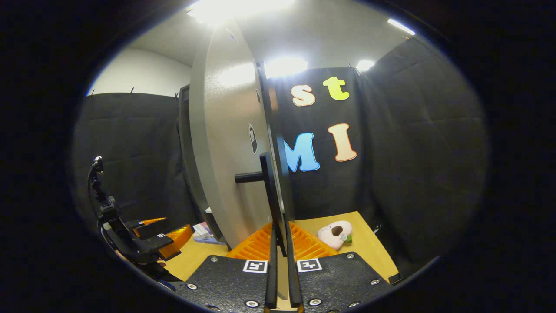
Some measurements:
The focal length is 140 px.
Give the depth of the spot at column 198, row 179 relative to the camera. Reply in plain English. From the viewpoint of this photo, the spot at column 198, row 179 is 443 millimetres away.
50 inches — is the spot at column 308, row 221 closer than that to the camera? Yes.
